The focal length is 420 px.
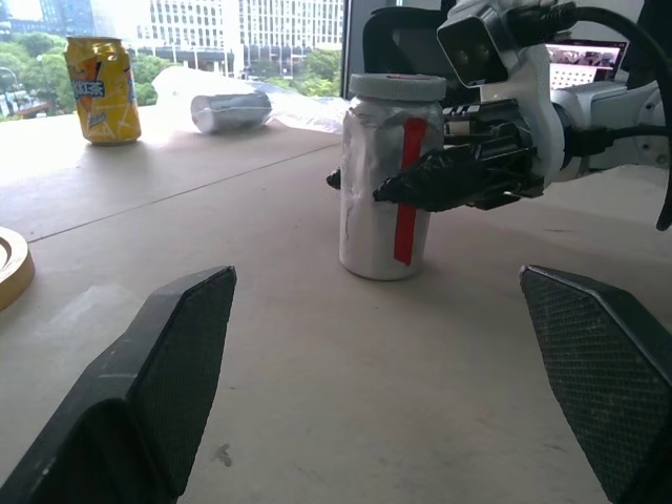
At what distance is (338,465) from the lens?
0.420 feet

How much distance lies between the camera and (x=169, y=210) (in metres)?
0.310

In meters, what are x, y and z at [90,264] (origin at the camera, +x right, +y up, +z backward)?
(-0.139, -0.006, -0.232)

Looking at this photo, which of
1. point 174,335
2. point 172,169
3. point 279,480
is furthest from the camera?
point 172,169

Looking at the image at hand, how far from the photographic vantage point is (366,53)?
0.897 metres

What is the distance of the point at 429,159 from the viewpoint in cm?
20.7

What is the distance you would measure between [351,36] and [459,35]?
2.831 feet

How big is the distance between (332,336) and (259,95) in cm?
48.2

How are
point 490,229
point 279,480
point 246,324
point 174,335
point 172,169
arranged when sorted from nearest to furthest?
point 174,335 < point 279,480 < point 246,324 < point 490,229 < point 172,169

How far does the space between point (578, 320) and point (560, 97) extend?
0.236m

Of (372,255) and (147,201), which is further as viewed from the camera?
(147,201)

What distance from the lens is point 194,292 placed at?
0.255ft

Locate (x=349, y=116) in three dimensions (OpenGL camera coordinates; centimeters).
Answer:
(0.7, 7.3, -22.0)

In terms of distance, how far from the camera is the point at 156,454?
0.062 metres

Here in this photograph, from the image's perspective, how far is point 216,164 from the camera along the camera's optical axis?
1.418ft

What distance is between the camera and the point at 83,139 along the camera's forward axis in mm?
502

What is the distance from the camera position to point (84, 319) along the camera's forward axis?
0.613ft

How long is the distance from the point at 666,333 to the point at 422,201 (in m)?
0.150

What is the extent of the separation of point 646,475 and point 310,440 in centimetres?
9.6

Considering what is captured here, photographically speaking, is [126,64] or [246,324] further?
[126,64]

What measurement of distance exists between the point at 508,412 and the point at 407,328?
0.190ft

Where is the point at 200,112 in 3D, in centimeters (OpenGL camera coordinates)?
(-18.1, 18.8, -54.9)

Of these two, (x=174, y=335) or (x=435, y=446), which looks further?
(x=435, y=446)
